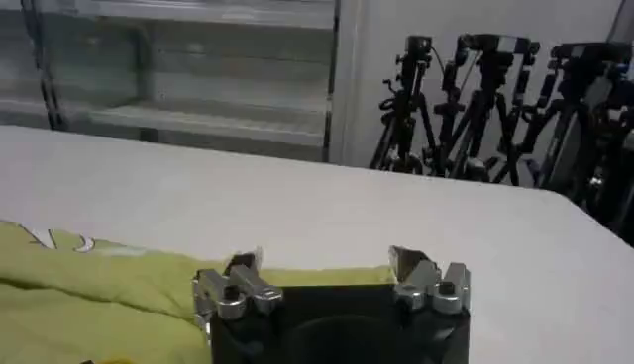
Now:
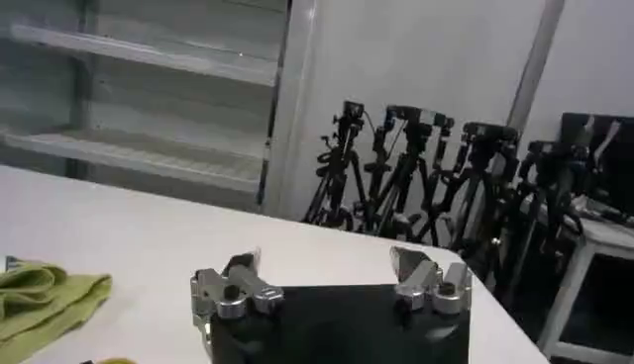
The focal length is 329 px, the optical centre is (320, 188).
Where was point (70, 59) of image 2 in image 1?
[129, 31]
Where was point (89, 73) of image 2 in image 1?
[148, 43]
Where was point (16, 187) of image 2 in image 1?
[105, 154]
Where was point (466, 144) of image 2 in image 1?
[553, 73]
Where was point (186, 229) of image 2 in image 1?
[263, 184]
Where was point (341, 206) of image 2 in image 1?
[410, 153]
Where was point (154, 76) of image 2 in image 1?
[207, 37]
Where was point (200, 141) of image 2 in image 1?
[258, 100]
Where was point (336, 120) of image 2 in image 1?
[399, 60]
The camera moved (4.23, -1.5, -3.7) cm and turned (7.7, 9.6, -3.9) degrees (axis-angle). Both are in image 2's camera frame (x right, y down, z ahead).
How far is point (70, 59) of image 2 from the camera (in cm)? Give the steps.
In image 1: (129, 31)
Lens distortion: small
Corrected for the turn = (129, 31) rotated by (-7.7, -9.6, 3.9) degrees = (72, 53)
Shift in y = 53 - 59 = -6 px, too small to triangulate
Depth by eye: about 135.3 cm
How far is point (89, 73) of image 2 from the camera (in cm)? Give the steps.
In image 1: (148, 43)
Lens distortion: small
Corrected for the turn = (148, 43) rotated by (-7.7, -9.6, 3.9) degrees = (92, 68)
Shift in y = 68 - 73 = -5 px, too small to triangulate
Depth by eye: about 141.9 cm
